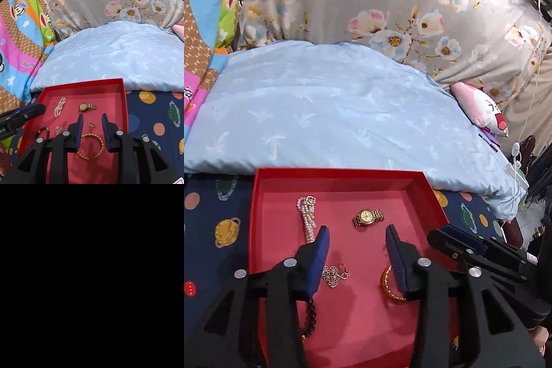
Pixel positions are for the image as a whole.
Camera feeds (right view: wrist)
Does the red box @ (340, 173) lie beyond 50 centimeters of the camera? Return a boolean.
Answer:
False
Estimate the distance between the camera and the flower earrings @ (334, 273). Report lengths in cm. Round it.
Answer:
18 centimeters
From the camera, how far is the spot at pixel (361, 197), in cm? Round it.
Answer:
25 centimeters
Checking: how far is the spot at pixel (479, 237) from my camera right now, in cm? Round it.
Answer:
16 centimeters
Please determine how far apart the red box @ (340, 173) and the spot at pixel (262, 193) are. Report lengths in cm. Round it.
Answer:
10 centimeters
